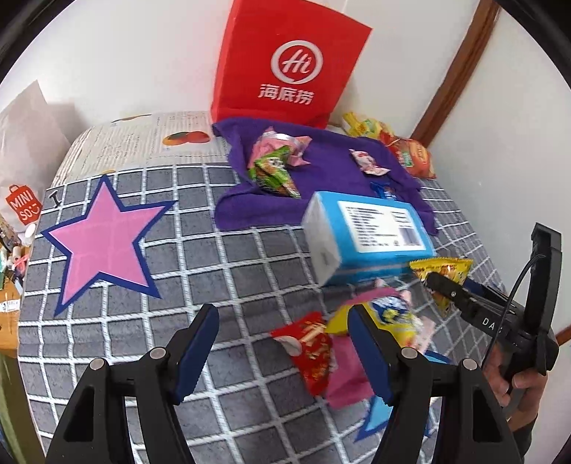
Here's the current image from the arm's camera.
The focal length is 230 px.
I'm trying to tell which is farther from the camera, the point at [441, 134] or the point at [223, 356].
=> the point at [441, 134]
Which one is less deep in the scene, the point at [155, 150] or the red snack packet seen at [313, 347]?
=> the red snack packet seen at [313, 347]
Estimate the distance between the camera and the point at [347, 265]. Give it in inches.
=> around 8.0 inches
